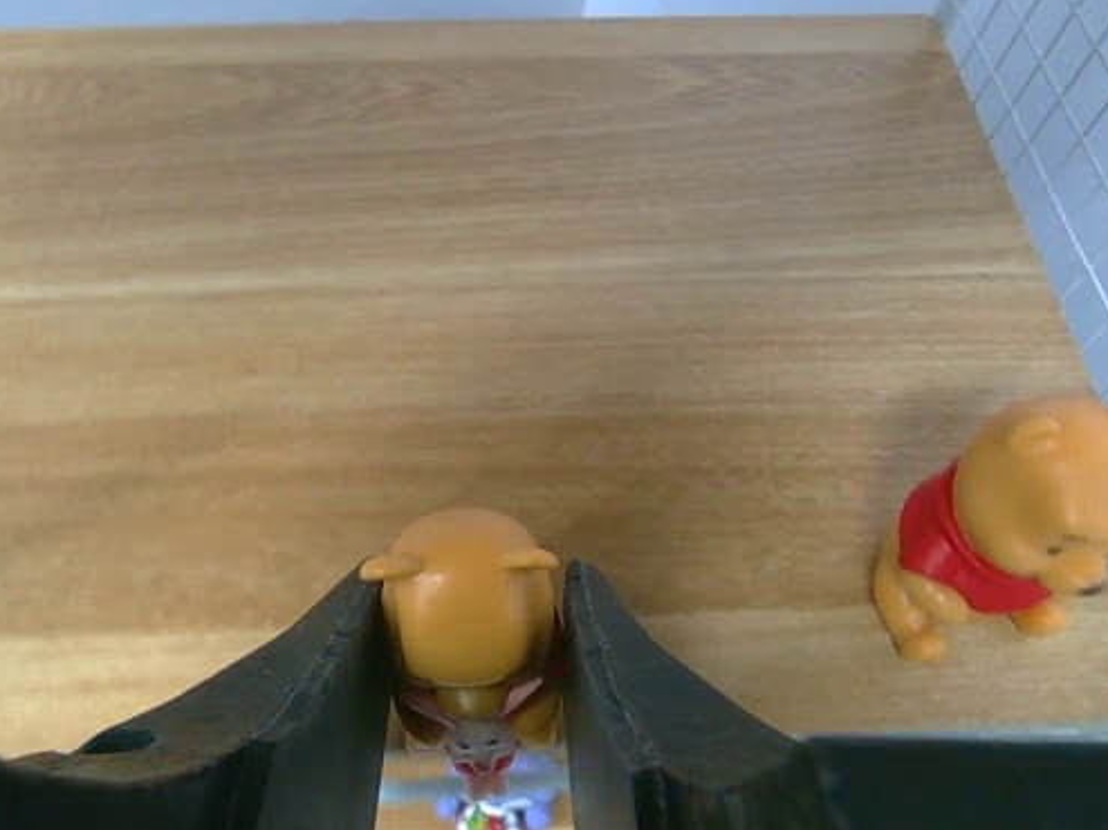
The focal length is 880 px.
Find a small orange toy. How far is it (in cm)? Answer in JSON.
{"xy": [1012, 530], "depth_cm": 12.5}
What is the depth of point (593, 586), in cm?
13.3
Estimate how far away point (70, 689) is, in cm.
14.9
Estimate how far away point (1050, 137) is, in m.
0.198
